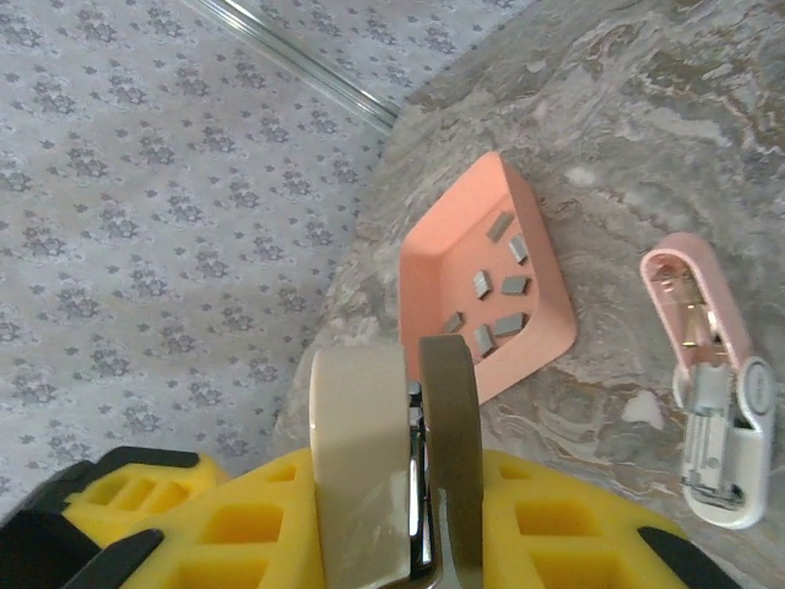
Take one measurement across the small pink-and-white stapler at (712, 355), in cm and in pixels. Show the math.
Physical size ≈ 11.3 cm
Opposite edges: (688, 233), (746, 528)
Size in pixels = √((746 - 688)² + (528 - 233)²) = 301 px
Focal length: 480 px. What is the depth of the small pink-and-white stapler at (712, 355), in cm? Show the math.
Distance = focal length · physical size / size in pixels = 480 · 11.3 / 301 = 18.0 cm
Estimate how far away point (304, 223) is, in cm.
76.5
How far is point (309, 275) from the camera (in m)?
0.77
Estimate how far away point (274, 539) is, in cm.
6.6
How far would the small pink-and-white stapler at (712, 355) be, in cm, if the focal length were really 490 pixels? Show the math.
Distance = focal length · physical size / size in pixels = 490 · 11.3 / 301 = 18.4 cm
